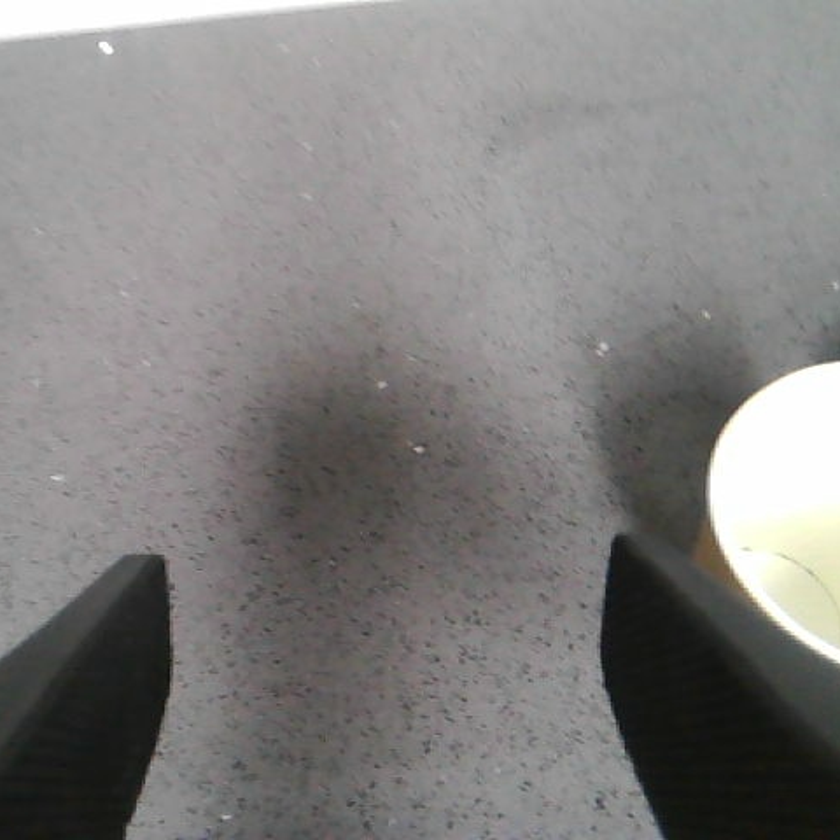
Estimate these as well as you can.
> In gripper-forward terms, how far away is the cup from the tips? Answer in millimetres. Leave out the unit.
160
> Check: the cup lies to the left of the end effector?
no
